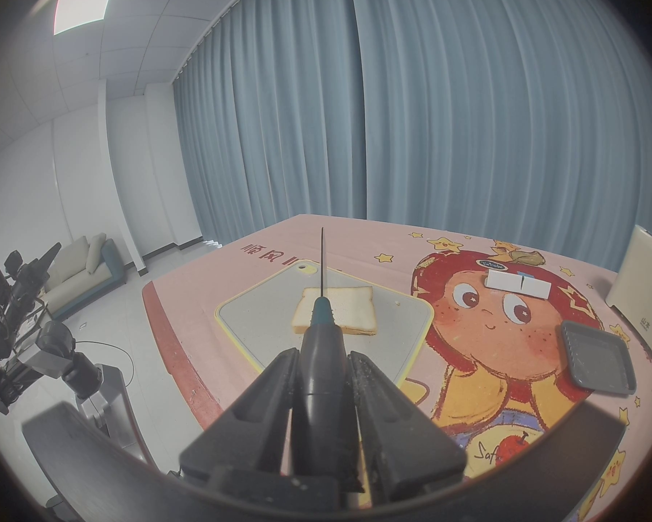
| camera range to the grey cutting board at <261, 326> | 227 mm |
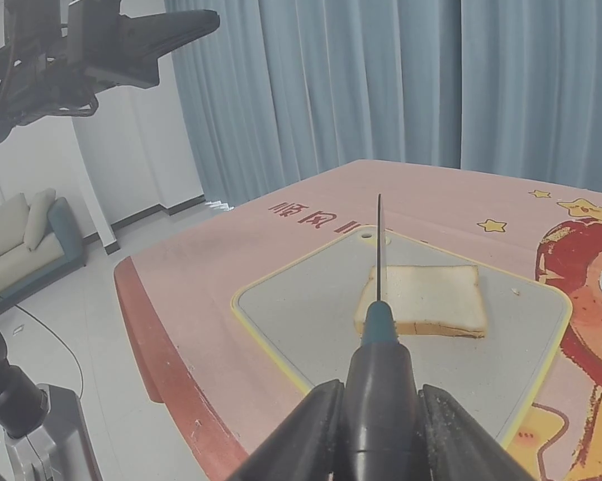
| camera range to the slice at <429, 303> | 203 mm |
